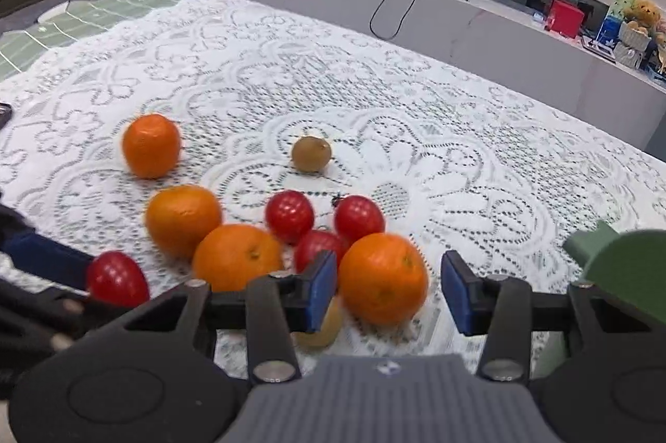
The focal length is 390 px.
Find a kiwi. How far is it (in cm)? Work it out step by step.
Location: (310, 153)
Opposite edges: (291, 154), (331, 154)
Apparent span = 331 - 291 = 40 px
Real span ≈ 2.8 cm
Distance from the camera = focal length × real span / apparent span = 390 × 2.8 / 40 = 27.3 cm
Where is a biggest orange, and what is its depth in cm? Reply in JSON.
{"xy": [382, 275], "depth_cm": 17.8}
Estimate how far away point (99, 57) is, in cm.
34.0
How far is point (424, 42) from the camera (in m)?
1.527
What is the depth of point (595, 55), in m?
1.305
